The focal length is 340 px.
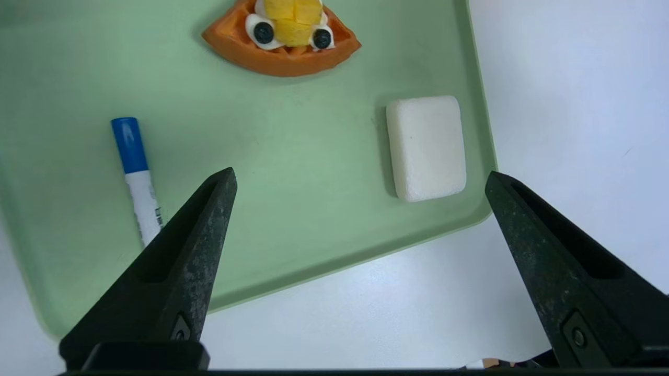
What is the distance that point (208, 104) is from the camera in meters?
0.26

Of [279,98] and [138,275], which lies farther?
[279,98]

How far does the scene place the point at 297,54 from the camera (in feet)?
0.77

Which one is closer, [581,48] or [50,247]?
[50,247]

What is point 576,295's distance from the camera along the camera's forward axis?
7.6 cm

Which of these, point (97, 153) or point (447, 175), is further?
point (447, 175)

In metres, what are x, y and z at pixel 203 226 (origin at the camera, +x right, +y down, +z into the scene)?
(-0.035, 0.010, 0.089)

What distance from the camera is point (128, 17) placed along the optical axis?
239 mm

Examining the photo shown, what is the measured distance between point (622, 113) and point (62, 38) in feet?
1.75

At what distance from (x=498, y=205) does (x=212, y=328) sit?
0.24 metres

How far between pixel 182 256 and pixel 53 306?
236 mm

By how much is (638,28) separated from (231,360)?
545 millimetres

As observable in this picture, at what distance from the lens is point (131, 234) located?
24.6 centimetres

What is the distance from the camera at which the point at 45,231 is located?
0.23 meters

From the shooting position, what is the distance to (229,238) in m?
0.27

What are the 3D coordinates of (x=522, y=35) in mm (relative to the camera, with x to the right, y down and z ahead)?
(189, -155, 335)

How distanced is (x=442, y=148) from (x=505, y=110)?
105 mm

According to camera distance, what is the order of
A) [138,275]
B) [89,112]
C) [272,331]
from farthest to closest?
[272,331], [89,112], [138,275]

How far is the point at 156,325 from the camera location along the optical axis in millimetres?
63

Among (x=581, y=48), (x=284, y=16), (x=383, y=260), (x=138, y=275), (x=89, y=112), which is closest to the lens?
(x=138, y=275)

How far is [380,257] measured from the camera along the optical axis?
11.80 inches

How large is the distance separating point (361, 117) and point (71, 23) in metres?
0.22

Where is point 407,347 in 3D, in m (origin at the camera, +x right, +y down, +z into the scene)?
(0.069, 0.147, 0.315)
